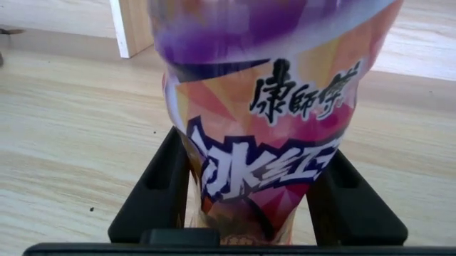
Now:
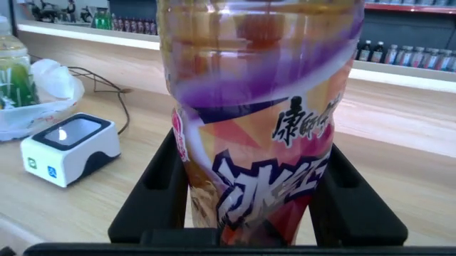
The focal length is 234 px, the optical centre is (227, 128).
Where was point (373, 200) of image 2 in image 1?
on the gripper
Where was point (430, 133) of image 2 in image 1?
[397, 49]
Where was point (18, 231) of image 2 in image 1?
out of view
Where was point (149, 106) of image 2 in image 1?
[45, 49]
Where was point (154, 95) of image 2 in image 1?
[55, 37]
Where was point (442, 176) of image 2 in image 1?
[409, 97]
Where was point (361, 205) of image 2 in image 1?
on the gripper
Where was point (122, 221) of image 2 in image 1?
on the gripper
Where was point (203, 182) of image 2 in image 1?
on the gripper
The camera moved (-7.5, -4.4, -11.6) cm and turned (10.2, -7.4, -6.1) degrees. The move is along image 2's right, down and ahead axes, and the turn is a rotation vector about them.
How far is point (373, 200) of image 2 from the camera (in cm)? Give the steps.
Same point in image 1: it moves with the camera, so can't triangulate
Estimated depth ≈ 7.4 cm
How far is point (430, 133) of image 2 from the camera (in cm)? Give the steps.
Same point in image 1: (397, 49)
Lens distortion: small
Without the rotation = (397, 49) rotated by (-10.2, 7.4, 6.1) degrees = (446, 108)
Parallax in y = 108 − 133 = -25 px
Pixels from centre = 108 − 128 = -20 px
Depth = (focal length × move down − pixels from centre × move ahead) ÷ parallax = (234 × (-4.4) − (-20) × (-11.6)) ÷ (-25) = (-1029.6 − 232) ÷ (-25) = -1261.6 ÷ (-25) = 50.5 cm
